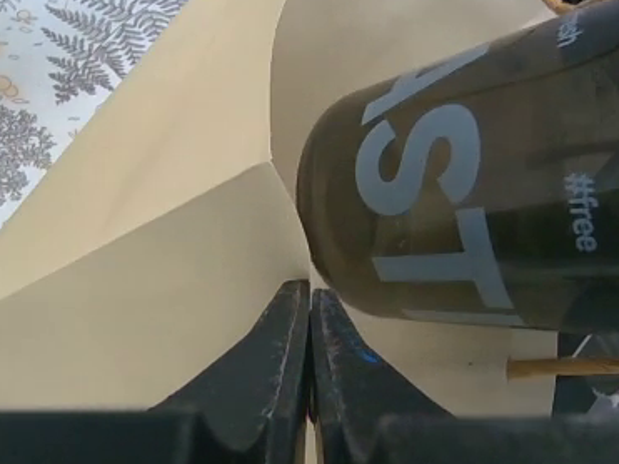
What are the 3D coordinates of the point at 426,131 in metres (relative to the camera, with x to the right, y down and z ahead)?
(0.026, -0.023, 0.146)

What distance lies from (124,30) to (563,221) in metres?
0.40

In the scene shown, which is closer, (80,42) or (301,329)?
(301,329)

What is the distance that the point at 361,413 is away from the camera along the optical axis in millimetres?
78

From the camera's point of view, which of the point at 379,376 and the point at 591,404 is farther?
the point at 591,404

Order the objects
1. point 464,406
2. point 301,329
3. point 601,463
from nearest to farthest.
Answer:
1. point 601,463
2. point 301,329
3. point 464,406

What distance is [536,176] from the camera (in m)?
0.13

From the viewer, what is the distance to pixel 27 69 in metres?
0.42

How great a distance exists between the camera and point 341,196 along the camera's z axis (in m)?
0.16

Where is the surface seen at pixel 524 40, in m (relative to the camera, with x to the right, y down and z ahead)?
(0.047, -0.041, 0.140)

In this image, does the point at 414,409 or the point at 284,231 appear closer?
the point at 414,409

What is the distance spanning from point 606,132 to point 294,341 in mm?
69

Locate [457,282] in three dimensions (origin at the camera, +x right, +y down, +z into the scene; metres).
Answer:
(0.033, 0.011, 0.147)

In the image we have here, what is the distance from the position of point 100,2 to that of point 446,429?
47.9 centimetres

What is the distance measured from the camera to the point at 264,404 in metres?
0.08

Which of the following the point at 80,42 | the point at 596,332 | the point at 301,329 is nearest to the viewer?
the point at 301,329

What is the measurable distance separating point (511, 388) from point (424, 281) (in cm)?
12.2

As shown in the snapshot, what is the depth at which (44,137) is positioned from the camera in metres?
0.41

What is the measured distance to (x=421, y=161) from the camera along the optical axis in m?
0.14

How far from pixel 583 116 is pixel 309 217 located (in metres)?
0.07

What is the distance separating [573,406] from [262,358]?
536 millimetres

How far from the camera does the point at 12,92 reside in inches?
16.19

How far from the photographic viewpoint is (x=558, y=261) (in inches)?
5.12
